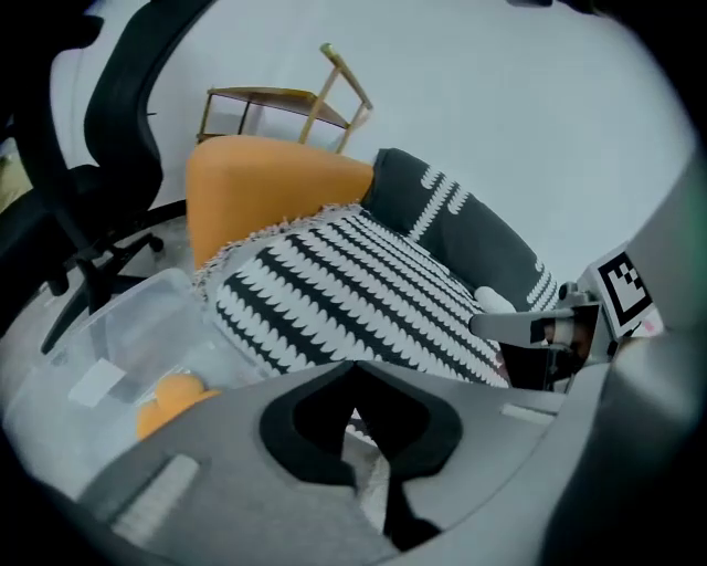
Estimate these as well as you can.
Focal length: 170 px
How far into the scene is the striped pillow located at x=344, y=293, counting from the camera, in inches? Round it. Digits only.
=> 10
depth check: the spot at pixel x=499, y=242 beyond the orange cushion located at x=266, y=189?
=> Yep
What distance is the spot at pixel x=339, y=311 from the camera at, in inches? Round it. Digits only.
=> 9
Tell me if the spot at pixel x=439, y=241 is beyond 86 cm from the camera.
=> Nope
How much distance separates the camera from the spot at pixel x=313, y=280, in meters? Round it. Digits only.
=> 0.25
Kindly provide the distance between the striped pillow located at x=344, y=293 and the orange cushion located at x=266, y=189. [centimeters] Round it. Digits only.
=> 19
